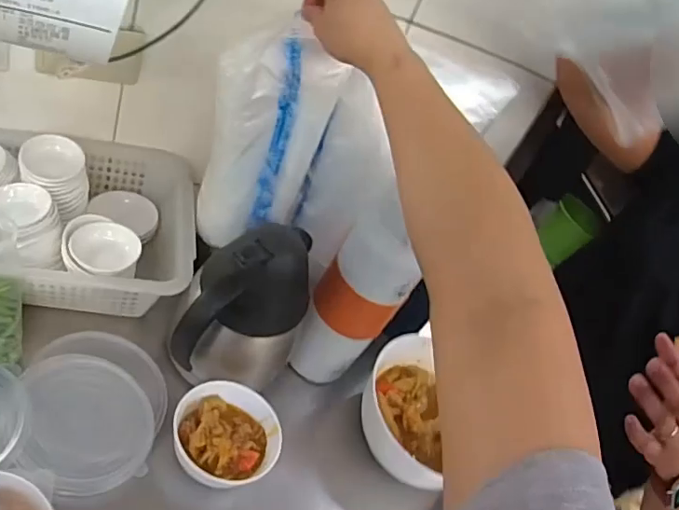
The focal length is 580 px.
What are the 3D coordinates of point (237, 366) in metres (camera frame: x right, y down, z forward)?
(-0.103, 0.113, 0.567)

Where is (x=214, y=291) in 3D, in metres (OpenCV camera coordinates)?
(-0.108, 0.031, 0.486)

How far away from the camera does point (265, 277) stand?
20.49 inches

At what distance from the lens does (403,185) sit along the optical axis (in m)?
0.365

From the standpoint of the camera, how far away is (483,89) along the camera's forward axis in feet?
1.890

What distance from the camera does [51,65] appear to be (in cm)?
54.7

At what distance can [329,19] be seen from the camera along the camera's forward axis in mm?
430

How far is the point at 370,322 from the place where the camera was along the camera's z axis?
2.098ft

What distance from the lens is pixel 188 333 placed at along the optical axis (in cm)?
48.8

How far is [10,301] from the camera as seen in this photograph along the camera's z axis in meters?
0.465

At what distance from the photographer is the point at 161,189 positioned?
2.244 ft

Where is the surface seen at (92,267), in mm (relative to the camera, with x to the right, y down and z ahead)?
(-242, 11, 529)
